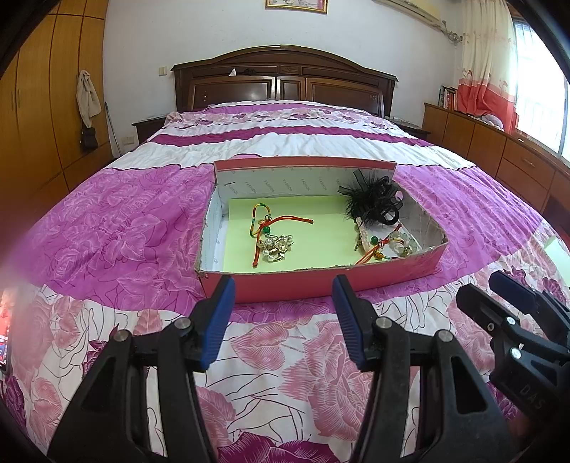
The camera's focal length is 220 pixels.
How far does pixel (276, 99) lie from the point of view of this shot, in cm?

159.5

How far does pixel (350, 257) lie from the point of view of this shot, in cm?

25.4

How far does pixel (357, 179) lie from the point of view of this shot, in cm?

30.4

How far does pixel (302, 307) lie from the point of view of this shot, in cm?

20.1

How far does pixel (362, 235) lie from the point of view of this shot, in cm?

26.7

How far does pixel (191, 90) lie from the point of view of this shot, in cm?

149.4

